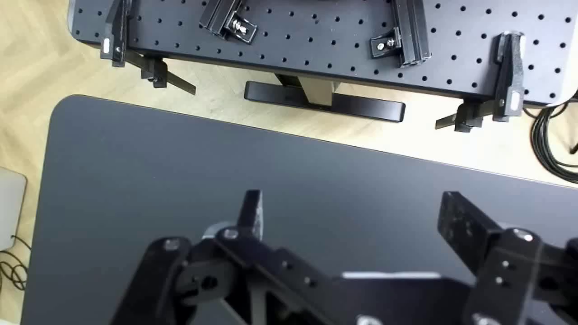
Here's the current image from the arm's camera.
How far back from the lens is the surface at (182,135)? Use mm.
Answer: 554 millimetres, roughly.
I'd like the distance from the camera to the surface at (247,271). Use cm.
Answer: It's roughly 9.7 centimetres from the lens.
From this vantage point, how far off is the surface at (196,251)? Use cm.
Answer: I'd estimate 11.4 centimetres.
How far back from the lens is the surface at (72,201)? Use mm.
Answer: Looks like 586 millimetres.
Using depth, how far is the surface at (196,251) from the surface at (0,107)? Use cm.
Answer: approx 198.1 centimetres
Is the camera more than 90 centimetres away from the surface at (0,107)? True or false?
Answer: True
